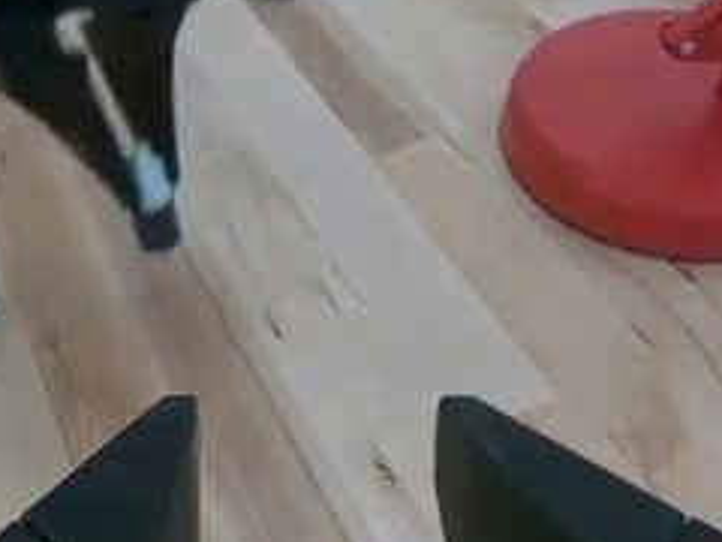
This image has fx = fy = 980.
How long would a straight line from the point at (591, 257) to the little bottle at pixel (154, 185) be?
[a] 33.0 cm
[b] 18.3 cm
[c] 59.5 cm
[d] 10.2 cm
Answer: b
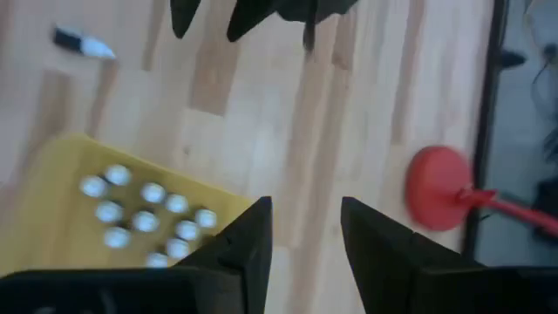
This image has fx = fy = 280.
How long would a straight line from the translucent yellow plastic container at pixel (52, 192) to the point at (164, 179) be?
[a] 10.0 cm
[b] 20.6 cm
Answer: a
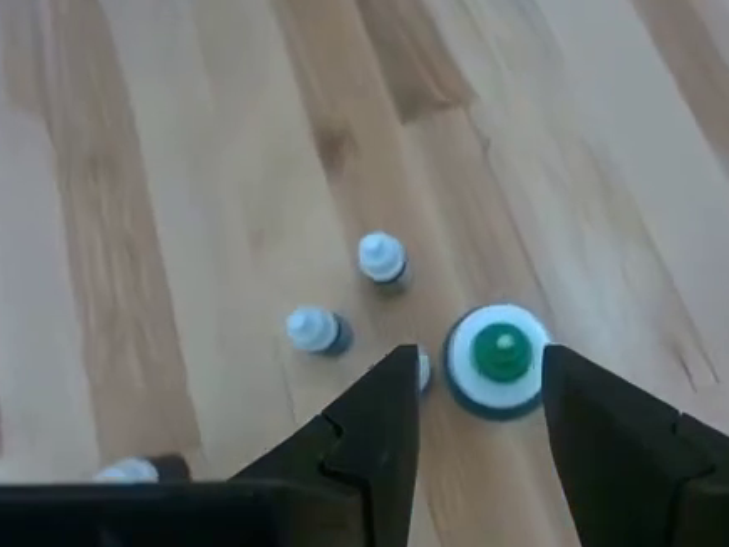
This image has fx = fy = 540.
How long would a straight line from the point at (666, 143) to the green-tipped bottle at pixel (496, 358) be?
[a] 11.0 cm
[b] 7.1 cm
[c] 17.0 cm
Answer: c
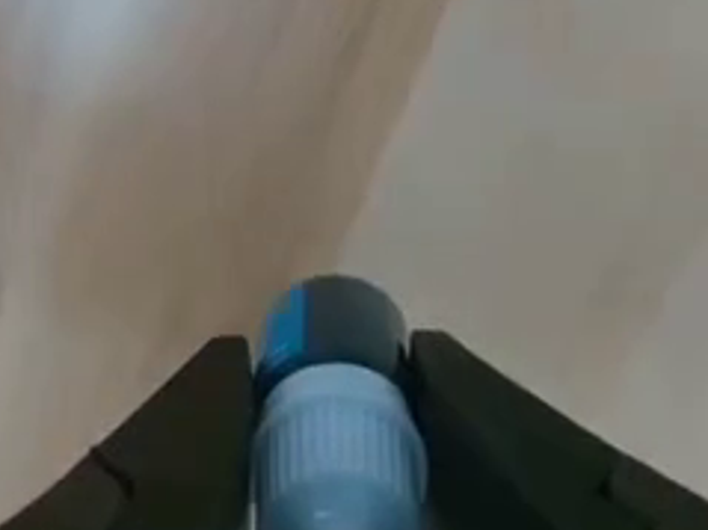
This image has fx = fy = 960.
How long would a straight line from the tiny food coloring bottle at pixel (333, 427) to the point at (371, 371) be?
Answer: 0.9 cm
